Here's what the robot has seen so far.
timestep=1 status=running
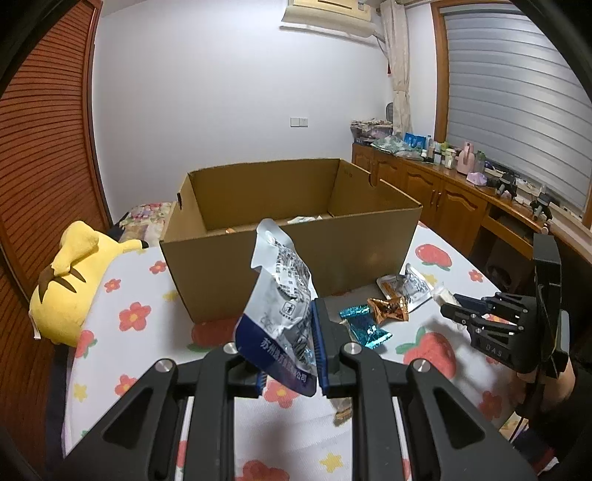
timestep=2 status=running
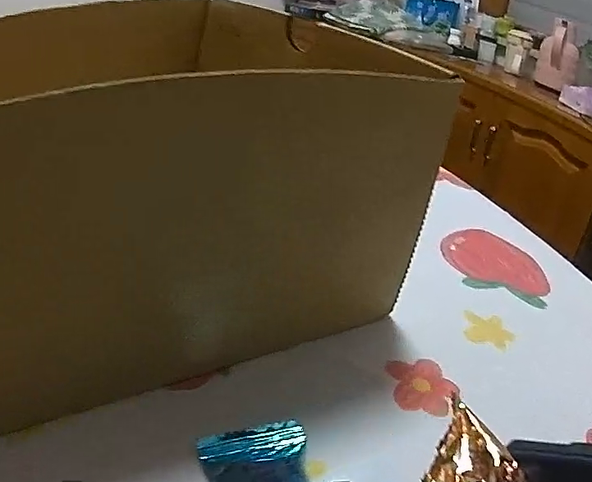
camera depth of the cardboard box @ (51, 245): 12.5 centimetres.
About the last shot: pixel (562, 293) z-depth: 30.1 centimetres.
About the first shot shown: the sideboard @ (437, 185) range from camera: 125.3 centimetres.
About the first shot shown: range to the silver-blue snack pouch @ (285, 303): 8.5 centimetres.
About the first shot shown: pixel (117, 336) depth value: 21.1 centimetres.
